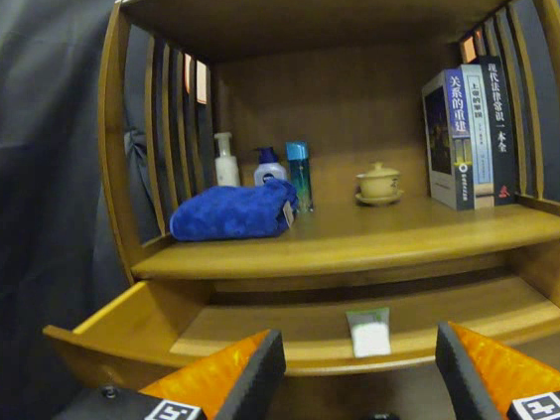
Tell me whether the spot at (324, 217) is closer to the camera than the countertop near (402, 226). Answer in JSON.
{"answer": false}
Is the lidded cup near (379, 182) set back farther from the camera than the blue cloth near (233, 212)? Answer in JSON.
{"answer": true}
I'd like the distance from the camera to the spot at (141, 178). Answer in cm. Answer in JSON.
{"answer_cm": 120.0}
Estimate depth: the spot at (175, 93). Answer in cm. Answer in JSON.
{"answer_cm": 54.0}
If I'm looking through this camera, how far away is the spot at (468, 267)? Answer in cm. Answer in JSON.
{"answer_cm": 47.8}
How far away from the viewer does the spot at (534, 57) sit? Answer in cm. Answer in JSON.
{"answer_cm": 79.3}
